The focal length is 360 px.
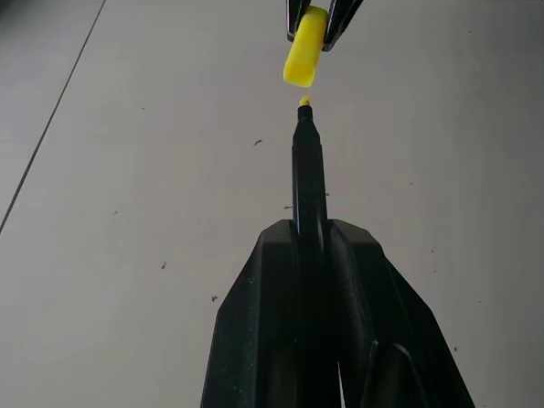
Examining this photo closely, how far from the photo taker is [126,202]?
21.2 cm

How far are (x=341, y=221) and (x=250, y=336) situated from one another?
3.9 cm

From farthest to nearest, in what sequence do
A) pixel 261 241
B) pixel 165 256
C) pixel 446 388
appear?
pixel 165 256 > pixel 261 241 > pixel 446 388

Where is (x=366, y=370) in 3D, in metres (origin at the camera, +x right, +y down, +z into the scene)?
(0.016, 0.028, 0.060)

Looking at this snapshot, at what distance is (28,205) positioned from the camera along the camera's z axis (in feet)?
0.720

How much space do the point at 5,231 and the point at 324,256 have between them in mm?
209

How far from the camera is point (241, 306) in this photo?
2.58 inches

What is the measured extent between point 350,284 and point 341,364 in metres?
0.018

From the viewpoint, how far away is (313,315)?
3.12 inches

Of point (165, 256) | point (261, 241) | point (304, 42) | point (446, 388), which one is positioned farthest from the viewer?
point (165, 256)

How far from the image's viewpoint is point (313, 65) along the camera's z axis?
11.4 cm

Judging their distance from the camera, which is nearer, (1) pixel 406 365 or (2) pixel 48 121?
(1) pixel 406 365

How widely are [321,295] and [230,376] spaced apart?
3.1cm

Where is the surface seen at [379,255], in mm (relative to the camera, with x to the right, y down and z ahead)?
(21, 10, 71)

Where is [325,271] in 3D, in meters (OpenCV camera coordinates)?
(0.013, 0.016, 0.084)

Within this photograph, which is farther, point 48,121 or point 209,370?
point 48,121

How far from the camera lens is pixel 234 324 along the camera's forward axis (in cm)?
6.3

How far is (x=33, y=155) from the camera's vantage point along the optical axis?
0.238 meters

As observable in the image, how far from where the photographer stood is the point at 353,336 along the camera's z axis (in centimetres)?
6.6

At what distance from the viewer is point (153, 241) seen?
19.7 cm

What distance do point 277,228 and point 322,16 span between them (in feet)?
0.229

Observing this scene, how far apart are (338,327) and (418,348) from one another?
1.9 cm

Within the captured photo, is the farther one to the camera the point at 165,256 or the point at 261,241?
the point at 165,256
